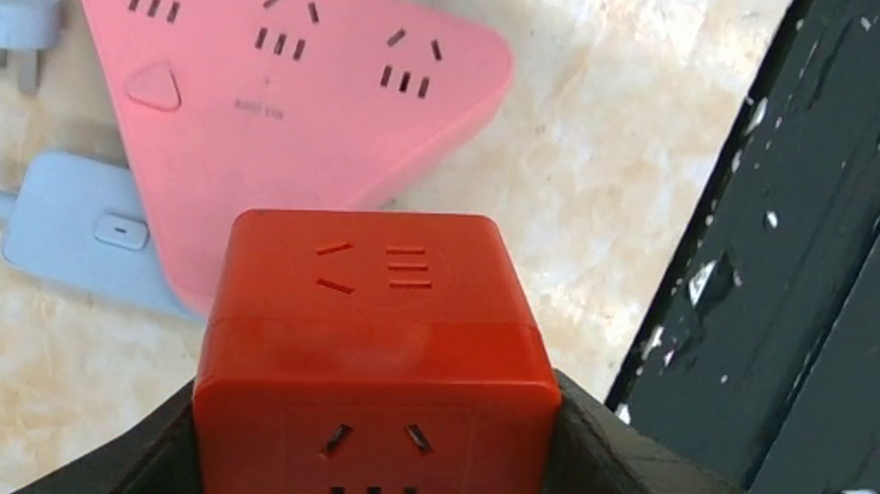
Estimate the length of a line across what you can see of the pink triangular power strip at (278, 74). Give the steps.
Physical size ~ 11.4 cm
Endpoints: (119, 123), (458, 19)
Size in the image = sqrt((458 - 119)**2 + (123 - 19)**2) = 355 px
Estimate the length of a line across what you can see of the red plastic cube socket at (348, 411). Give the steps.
Physical size ~ 5.7 cm
Endpoints: (193, 411), (555, 411)
Size in the image = 555 - 193 = 362 px
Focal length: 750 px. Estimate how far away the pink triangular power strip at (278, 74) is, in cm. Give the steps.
Distance from the camera = focal length * physical size / size in the image = 750 * 11.4 / 355 = 24.1 cm
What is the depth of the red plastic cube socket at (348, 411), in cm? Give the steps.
Distance from the camera = focal length * physical size / size in the image = 750 * 5.7 / 362 = 11.8 cm
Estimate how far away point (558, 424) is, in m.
0.123
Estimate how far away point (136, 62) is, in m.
0.233
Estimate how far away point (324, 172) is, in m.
0.232
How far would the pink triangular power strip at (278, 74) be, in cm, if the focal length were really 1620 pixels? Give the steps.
Distance from the camera = focal length * physical size / size in the image = 1620 * 11.4 / 355 = 52.0 cm
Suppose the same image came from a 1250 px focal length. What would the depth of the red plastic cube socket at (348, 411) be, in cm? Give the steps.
Distance from the camera = focal length * physical size / size in the image = 1250 * 5.7 / 362 = 19.7 cm
